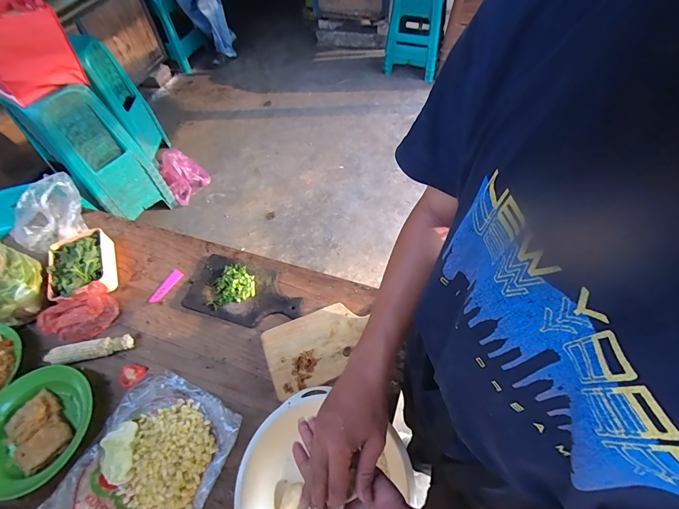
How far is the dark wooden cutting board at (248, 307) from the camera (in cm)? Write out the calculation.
Opposite edges: (193, 281), (301, 314)
Actual size ≈ 25.0 cm
Size in the image = sqrt((301 - 193)^2 + (314 - 281)^2) = 113 px
Focal length ≈ 340 px
Depth = focal length * actual size / size in the image = 340 * 25.0 / 113 = 75.2 cm
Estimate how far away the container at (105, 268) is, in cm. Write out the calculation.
Opposite edges: (101, 229), (49, 300)
Actual size ≈ 20.7 cm
Size in the image = sqrt((101 - 49)^2 + (300 - 229)^2) = 88 px
Depth = focal length * actual size / size in the image = 340 * 20.7 / 88 = 80.0 cm
